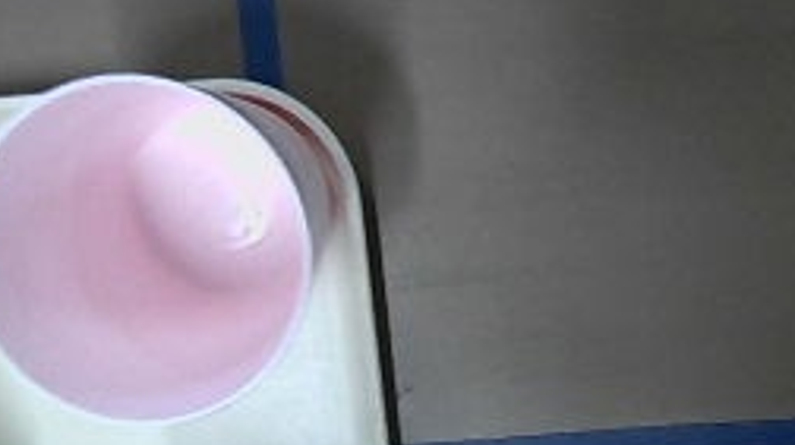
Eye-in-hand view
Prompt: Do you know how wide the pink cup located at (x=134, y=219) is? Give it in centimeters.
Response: Somewhere near 8.1 cm.

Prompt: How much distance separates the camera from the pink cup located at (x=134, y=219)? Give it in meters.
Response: The depth is 0.380 m.

